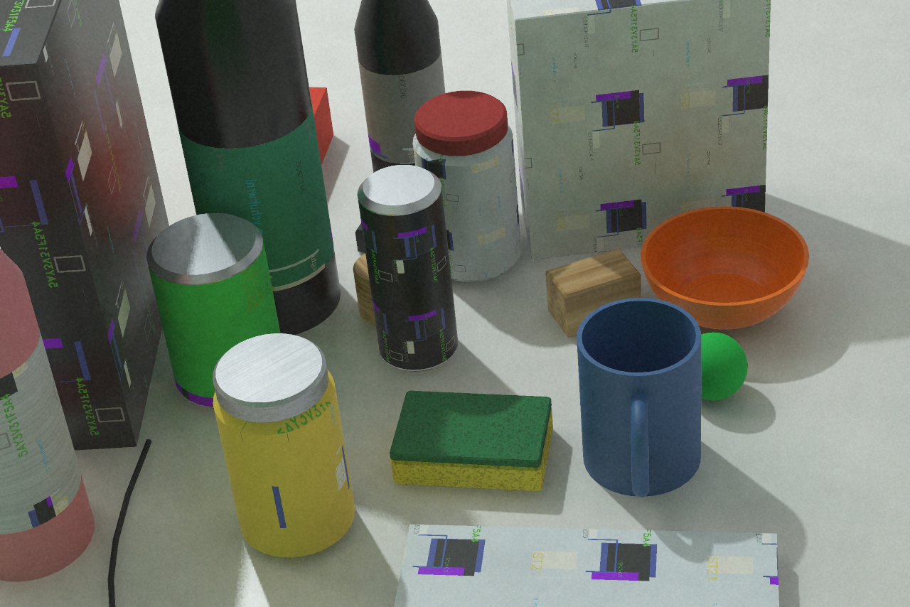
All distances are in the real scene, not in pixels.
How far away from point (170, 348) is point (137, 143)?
0.484ft

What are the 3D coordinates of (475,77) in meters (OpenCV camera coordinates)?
(0.017, -0.186, 1.476)

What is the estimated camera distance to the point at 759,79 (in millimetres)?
1195

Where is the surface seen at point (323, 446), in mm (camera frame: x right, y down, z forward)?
(-75, 81, 1013)

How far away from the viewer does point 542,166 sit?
122.3 cm

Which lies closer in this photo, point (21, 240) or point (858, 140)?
point (21, 240)

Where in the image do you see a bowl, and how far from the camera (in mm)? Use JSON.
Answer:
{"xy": [725, 264], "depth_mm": 1233}

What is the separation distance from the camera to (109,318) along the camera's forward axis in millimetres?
1099

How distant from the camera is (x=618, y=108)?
1.200 m

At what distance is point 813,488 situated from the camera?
1068 millimetres

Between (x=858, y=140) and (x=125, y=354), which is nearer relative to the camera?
(x=125, y=354)

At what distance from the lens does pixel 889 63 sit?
143.9 centimetres

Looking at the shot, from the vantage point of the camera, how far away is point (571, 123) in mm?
1204

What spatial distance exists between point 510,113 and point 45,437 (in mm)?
545

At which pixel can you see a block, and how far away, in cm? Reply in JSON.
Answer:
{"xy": [589, 287], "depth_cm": 118.0}

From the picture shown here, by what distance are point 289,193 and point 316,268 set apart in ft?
0.222

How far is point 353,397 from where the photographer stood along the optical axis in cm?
116.9

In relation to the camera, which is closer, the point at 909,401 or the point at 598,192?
the point at 909,401

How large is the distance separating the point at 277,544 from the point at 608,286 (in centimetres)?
29.1
